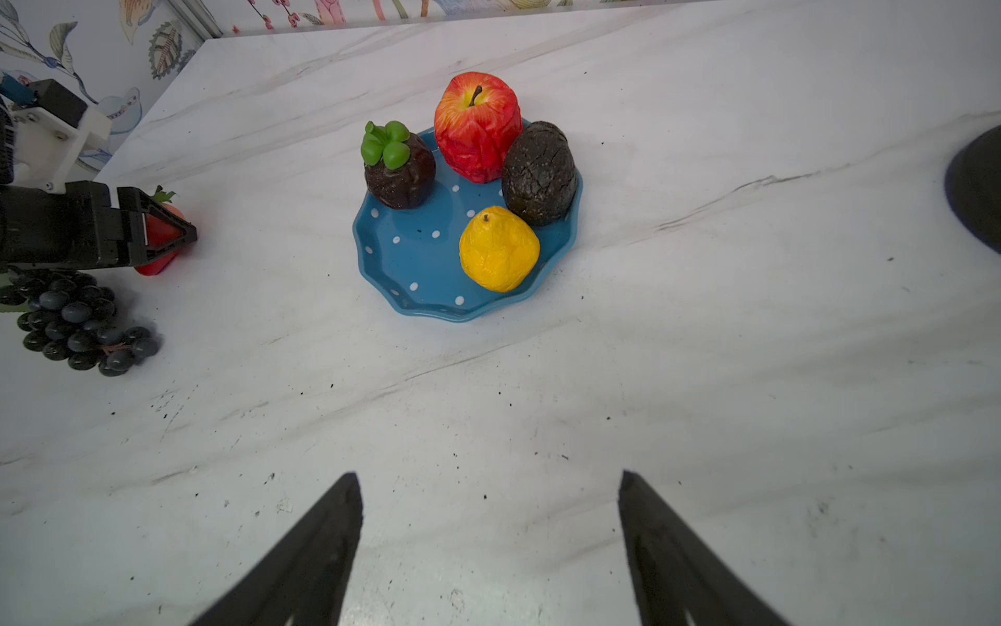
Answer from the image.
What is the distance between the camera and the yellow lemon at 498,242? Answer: 23.0 centimeters.
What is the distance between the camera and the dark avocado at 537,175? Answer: 24.2 centimeters.
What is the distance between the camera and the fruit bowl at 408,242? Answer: 31.1 centimeters.
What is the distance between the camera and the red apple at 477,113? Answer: 26.1 centimeters.
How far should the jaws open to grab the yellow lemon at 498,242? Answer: 5.2 centimeters.
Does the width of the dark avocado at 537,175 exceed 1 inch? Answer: Yes.
